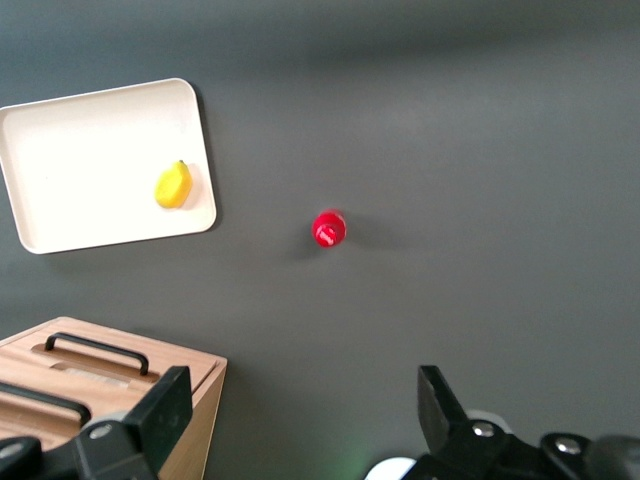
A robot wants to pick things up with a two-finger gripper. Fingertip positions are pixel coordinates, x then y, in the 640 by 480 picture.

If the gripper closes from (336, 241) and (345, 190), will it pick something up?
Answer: No

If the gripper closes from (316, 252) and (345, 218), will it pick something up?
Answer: Yes

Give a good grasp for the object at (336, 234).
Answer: [[309, 225], [350, 235]]

